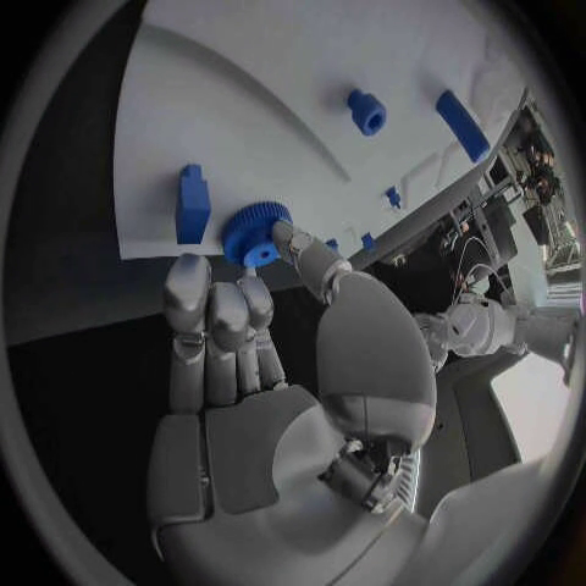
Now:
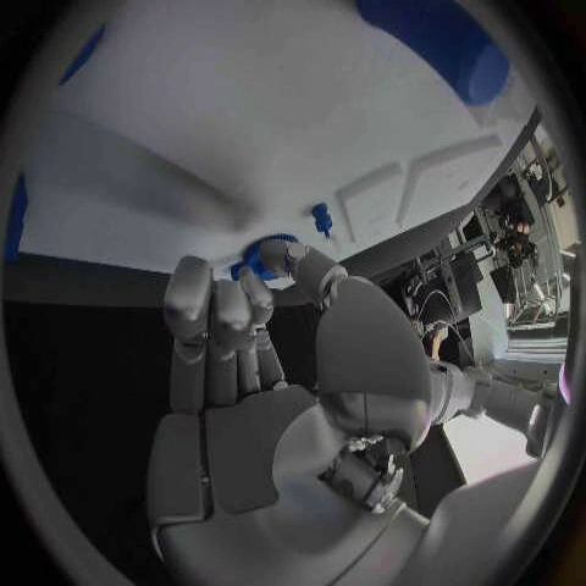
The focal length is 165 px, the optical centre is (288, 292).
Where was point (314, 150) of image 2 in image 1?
[396, 159]
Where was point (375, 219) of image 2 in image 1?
[421, 189]
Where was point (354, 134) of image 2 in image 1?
[416, 146]
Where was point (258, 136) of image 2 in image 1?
[375, 157]
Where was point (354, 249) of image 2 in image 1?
[403, 214]
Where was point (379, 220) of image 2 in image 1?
[423, 189]
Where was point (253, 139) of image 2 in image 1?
[372, 158]
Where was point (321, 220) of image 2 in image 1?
[394, 198]
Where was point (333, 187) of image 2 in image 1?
[400, 175]
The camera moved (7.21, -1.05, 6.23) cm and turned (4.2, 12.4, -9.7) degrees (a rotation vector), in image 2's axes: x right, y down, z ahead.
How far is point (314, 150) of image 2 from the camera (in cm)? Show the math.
Match in image 1: (396, 159)
Lens distortion: too large to triangulate
Depth ≈ 7.7 cm
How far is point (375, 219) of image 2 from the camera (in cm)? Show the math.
Match in image 1: (421, 189)
Lens distortion: too large to triangulate
Depth ≈ 15.7 cm
